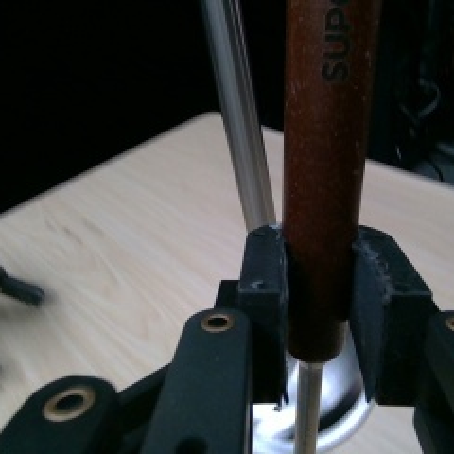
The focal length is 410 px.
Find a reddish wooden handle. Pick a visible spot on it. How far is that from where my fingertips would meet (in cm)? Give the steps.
Where the fingertips would meet: pixel (307, 258), depth ≈ 11.2 cm
Reddish wooden handle: pixel (333, 25), depth ≈ 7.4 cm
Forward = object depth − fingertip depth = 7.4 − 11.2 = -3.8 cm
Right of the fingertips ≈ 0.2 cm
Down from the fingertips ≈ -4.5 cm
Straight-line distance = √(forward² + right² + down²) = √((-3.8)² + 0.2² + (-4.5)²) = 5.9 cm
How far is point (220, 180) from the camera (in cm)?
56.2
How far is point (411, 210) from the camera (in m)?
0.45
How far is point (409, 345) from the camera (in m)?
0.07
